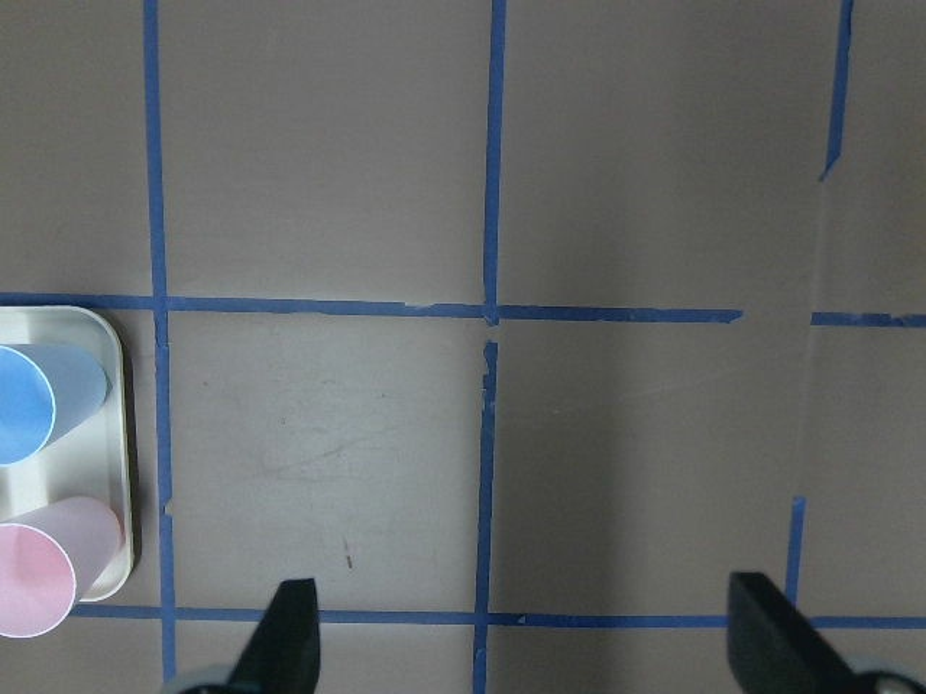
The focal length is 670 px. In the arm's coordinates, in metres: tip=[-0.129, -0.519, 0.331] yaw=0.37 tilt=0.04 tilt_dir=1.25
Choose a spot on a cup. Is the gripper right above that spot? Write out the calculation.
Cup: pixel (52, 383)
Going straight down, the gripper lands at: (476, 389)
Offset right in the picture ≈ -0.261 m
Offset up in the picture ≈ 0.020 m
Picture right, in the arm's axes = (cos(yaw), sin(yaw)) = (cos(0.37), sin(0.37)) = (0.932, 0.362)
Picture up, in the arm's axes = (-sin(yaw), cos(yaw)) = (-0.362, 0.932)
Move = offset right × picture right + offset up × picture up = -0.261 × (0.932, 0.362) + 0.020 × (-0.362, 0.932) = (-0.250, -0.076) m
Target = tip + move = (-0.129, -0.519) + (-0.250, -0.076) = (-0.379, -0.595) m
Distance to move = √((-0.250)² + (-0.076)²) = 0.261 m
Lined up (within 0.02 m)? 0.261 ≥ 0.02, so no
